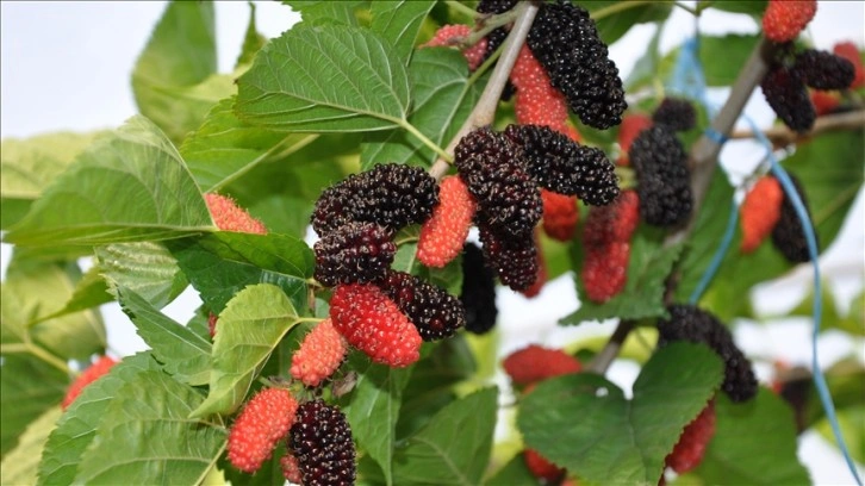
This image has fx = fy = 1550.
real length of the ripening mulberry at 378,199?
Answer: about 0.027 m
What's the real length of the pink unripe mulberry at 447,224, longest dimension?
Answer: about 0.020 m
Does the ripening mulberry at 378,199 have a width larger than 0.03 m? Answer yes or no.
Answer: no
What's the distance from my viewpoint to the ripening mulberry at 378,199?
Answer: about 0.326 m
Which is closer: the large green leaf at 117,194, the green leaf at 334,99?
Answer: the large green leaf
